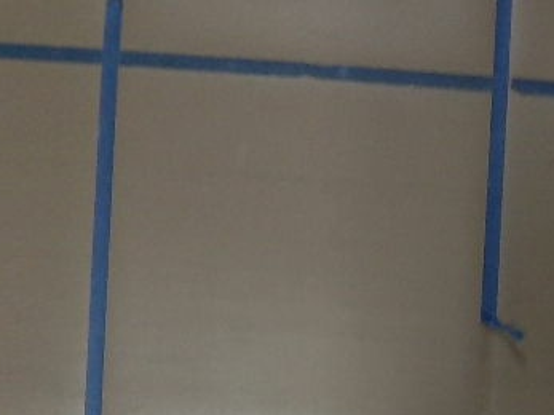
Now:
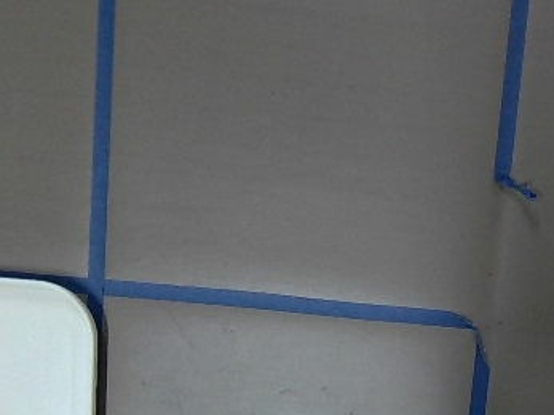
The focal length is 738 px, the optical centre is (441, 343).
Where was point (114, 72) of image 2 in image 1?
[110, 229]
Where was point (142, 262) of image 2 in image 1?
[140, 410]
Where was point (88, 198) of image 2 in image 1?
[85, 350]
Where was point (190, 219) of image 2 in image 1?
[187, 366]
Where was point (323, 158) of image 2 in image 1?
[317, 303]
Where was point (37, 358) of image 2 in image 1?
out of view
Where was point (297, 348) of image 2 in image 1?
out of view
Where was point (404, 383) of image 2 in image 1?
out of view
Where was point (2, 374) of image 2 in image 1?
out of view
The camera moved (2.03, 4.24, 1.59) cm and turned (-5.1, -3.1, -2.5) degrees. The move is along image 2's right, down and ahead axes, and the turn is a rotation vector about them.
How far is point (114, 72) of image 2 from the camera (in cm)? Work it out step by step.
In image 1: (110, 229)
Lens distortion: small
Corrected for the turn = (110, 229) rotated by (5.1, 3.1, 2.5) degrees = (158, 150)
Disparity in y = 150 - 72 = 78 px
Pixels from centre = 150 - 343 = -193 px
Depth = (focal length * move down - pixels from centre * move ahead) / disparity = (738 * 4.24 - (-193) * 1.59) / 78 = (3129.12 - (-306.87)) / 78 = 3435.99 / 78 = 44.1 cm
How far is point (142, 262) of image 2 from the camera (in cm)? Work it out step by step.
In image 1: (140, 410)
Lens distortion: small
Corrected for the turn = (140, 410) rotated by (5.1, 3.1, 2.5) degrees = (185, 331)
Disparity in y = 331 - 262 = 69 px
Pixels from centre = 331 - 343 = -12 px
Depth = (focal length * move down - pixels from centre * move ahead) / disparity = (738 * 4.24 - (-12) * 1.59) / 69 = (3129.12 - (-19.08)) / 69 = 3148.2 / 69 = 45.6 cm
